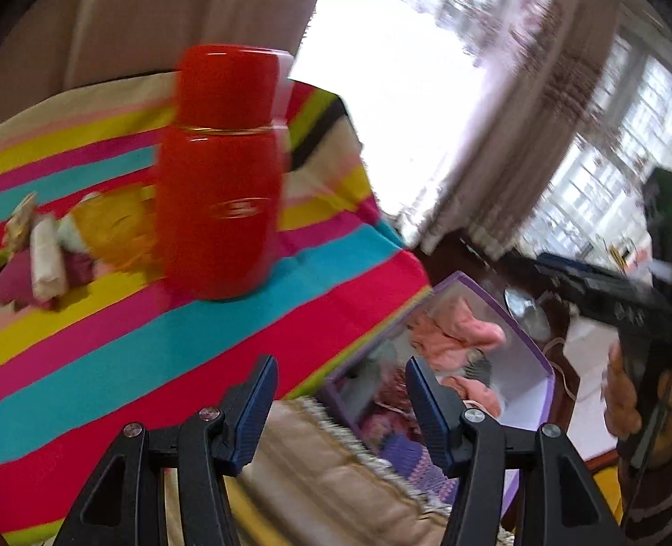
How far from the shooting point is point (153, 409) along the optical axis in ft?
0.570

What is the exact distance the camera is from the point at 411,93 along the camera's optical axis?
91.5cm

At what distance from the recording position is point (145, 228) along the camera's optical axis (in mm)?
242

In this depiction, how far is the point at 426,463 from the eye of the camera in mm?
255

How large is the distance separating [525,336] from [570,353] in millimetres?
1513

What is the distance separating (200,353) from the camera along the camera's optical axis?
223 millimetres

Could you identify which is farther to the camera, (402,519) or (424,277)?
(424,277)

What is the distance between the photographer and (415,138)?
1.139 metres

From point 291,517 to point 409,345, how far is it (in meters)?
0.325

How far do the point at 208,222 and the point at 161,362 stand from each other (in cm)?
13.0

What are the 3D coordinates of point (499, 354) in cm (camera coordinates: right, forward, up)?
(27.6, 40.1, -13.6)

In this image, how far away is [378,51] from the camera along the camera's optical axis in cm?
70.6

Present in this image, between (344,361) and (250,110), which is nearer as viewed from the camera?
(250,110)

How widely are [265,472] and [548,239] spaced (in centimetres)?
209.6

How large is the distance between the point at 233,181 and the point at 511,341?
0.450m

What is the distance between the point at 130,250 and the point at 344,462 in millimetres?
259

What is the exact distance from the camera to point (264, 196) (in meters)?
0.217

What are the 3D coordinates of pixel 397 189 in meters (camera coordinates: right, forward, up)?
(0.316, 1.375, 0.430)

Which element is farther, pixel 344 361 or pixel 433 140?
pixel 433 140

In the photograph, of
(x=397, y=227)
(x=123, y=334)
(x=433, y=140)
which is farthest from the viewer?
(x=397, y=227)

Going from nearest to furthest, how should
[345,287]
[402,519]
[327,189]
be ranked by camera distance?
[402,519], [345,287], [327,189]

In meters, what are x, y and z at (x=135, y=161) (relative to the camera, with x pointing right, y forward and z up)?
(-0.374, 0.392, 0.212)

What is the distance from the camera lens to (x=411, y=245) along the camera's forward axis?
1.414 metres
